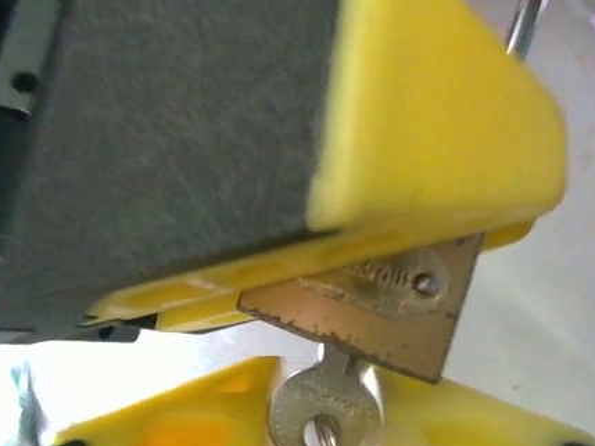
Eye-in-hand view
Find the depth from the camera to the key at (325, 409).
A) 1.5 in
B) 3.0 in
B)
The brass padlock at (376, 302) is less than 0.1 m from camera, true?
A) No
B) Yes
B)
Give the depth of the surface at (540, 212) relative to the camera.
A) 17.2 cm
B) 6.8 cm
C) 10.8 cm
B)
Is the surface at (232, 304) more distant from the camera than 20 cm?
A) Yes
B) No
B)
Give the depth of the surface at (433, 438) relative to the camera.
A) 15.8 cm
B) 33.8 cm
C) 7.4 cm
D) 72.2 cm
C)
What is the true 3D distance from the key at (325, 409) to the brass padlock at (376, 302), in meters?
0.018 m
